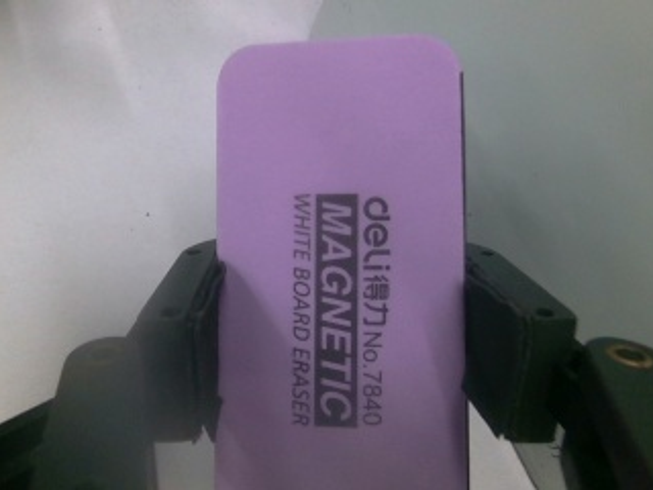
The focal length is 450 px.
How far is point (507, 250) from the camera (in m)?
0.137
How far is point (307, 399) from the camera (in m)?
0.080
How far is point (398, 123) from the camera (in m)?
0.079
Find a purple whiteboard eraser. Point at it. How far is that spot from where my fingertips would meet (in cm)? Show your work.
Where the fingertips would meet: pixel (330, 270), depth ~ 11.2 cm
Purple whiteboard eraser: pixel (341, 172), depth ~ 7.9 cm
Forward = object depth - fingertip depth = 7.9 - 11.2 = -3.3 cm
Right of the fingertips ~ -0.1 cm
Down from the fingertips ~ -1.9 cm
Total distance = sqrt(forward**2 + right**2 + down**2) = sqrt((-3.3)**2 + (-0.1)**2 + (-1.9)**2) = 3.8 cm
